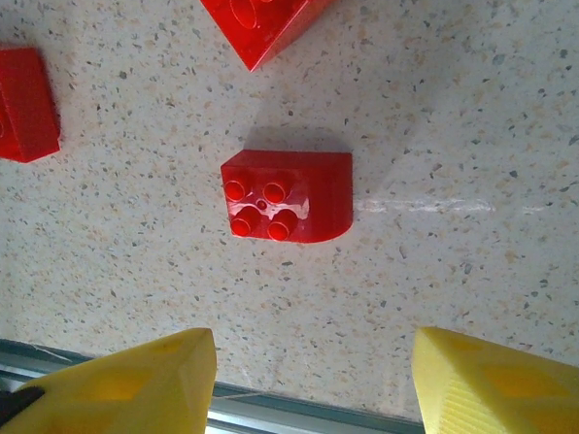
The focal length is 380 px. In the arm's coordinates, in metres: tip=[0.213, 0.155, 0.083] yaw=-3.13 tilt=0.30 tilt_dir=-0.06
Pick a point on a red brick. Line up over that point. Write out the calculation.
Red brick: pixel (287, 209)
Where the gripper would land: (364, 213)
Error right in the image ≈ -0.027 m
Error up in the image ≈ 0.008 m
Image right, in the arm's axes = (cos(yaw), sin(yaw)) = (cos(-3.13), sin(-3.13)) = (-1.000, -0.012)
Image up, in the arm's axes = (-sin(yaw), cos(yaw)) = (0.012, -1.000)
Move = error right * image right + error up * image up = -0.027 * (-1.000, -0.012) + 0.008 * (0.012, -1.000) = (0.027, -0.008) m
Goal = tip + move = (0.213, 0.155) + (0.027, -0.008) = (0.240, 0.147) m
Length of the move = sqrt(0.027^2 + (-0.008)^2) = 0.028 m
Lined up before moving (within 0.02 m)? 0.028 >= 0.02, so no
